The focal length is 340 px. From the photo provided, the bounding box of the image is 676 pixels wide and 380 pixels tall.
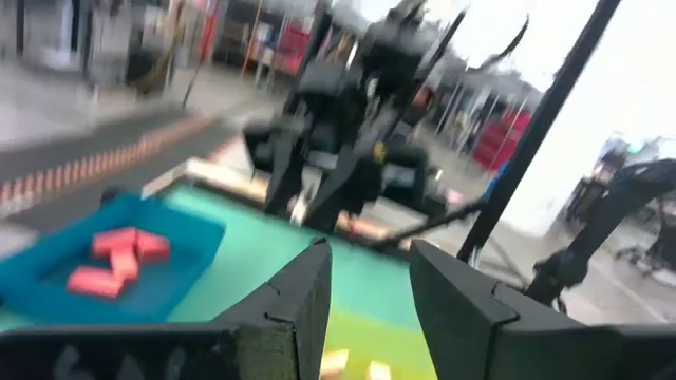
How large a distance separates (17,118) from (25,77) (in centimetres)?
68.0

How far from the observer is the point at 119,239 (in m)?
0.476

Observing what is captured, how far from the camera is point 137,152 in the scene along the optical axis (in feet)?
7.050

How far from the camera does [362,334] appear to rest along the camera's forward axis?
51.3 cm

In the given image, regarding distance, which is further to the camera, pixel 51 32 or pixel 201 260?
pixel 51 32

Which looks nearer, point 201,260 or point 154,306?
point 154,306

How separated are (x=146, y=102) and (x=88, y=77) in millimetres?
514

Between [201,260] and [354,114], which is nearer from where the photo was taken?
[354,114]

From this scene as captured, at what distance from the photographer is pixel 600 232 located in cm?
82.3

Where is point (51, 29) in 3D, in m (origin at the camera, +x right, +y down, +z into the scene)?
(-2.585, -1.465, 3.023)

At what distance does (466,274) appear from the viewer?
7.8 cm

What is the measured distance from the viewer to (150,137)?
236.5 cm

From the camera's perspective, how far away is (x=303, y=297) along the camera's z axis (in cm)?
6.7

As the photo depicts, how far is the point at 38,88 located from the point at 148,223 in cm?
265.6

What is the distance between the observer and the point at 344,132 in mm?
306

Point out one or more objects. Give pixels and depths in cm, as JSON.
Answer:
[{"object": "blue bin", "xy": [116, 263], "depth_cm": 45.2}]

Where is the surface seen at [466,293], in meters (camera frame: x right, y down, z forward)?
(0.025, 0.020, 0.069)

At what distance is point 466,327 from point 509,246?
137.94 inches
